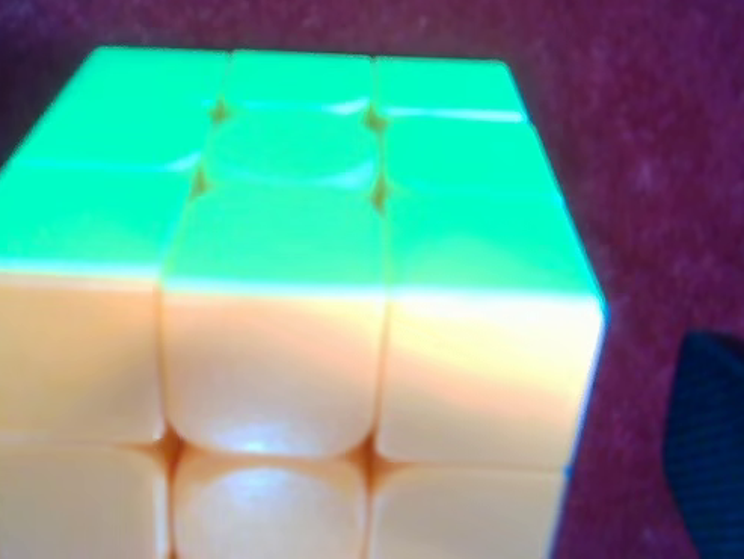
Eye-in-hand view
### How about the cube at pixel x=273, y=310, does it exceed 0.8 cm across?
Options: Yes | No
Yes

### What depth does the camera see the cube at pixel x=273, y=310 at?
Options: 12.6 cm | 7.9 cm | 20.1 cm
7.9 cm

